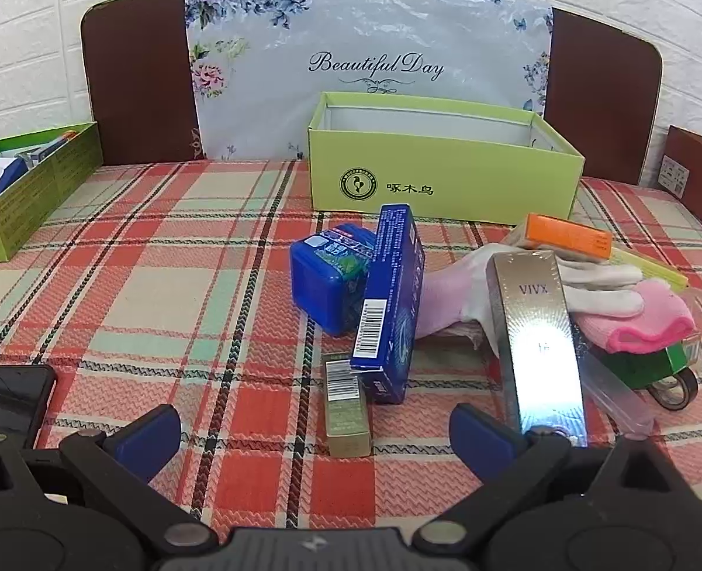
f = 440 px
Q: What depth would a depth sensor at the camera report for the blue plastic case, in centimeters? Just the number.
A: 27.9
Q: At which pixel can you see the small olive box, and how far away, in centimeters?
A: (347, 409), 22.6 cm
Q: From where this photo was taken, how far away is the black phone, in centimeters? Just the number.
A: 21.5
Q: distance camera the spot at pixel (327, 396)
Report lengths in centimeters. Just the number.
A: 23.5
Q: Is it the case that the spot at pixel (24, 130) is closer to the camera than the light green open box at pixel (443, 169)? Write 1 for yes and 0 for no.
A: 0
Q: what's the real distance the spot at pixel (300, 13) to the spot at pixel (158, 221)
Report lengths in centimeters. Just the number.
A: 31.3
